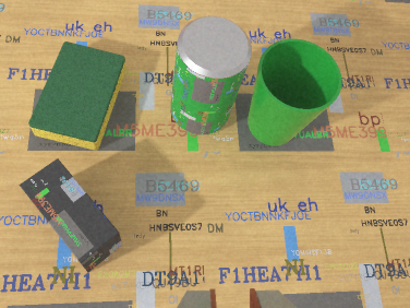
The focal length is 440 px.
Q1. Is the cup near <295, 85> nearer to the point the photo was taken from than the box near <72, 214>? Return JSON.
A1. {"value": false}

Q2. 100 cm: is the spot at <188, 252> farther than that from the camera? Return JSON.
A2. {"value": false}

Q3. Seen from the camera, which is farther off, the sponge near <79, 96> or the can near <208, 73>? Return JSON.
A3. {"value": "sponge"}

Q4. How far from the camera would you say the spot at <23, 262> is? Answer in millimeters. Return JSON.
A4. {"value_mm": 409}

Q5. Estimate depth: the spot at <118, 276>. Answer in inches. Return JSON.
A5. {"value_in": 16.3}

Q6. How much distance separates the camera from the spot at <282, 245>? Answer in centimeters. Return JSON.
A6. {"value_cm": 44.5}

